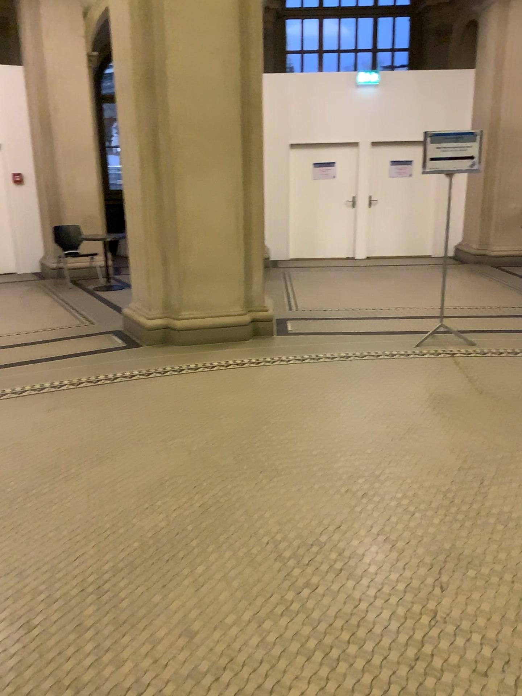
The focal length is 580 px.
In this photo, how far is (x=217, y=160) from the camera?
16.0 feet

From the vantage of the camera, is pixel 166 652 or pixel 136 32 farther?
pixel 136 32

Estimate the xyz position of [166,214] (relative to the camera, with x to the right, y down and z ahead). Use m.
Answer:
(-0.80, -1.07, 4.90)

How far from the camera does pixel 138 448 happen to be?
10.2 ft

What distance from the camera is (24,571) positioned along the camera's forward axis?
2139 millimetres

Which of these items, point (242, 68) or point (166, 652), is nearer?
point (166, 652)

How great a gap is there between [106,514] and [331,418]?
1.49m

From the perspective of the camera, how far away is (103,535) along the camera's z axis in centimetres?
234

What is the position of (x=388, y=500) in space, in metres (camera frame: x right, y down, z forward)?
(0.57, 0.71, 2.57)

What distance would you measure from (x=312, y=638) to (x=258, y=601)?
0.80 feet

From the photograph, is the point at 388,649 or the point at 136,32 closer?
the point at 388,649

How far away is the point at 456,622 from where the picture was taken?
6.08ft

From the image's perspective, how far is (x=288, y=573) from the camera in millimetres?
2105

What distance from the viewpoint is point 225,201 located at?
498 cm

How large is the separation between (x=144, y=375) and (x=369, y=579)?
8.59 ft

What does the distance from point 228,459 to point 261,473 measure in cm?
23

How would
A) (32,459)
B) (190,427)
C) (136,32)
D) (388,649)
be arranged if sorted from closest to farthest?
(388,649) < (32,459) < (190,427) < (136,32)

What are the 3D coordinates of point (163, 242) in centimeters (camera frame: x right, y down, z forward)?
(-83, -84, 495)

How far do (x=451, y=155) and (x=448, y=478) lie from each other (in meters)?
3.08

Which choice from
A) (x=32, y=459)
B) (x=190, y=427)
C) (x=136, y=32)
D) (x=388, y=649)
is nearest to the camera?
(x=388, y=649)

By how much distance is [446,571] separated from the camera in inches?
82.5

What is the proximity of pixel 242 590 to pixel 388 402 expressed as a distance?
1.96m

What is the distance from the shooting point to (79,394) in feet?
12.9
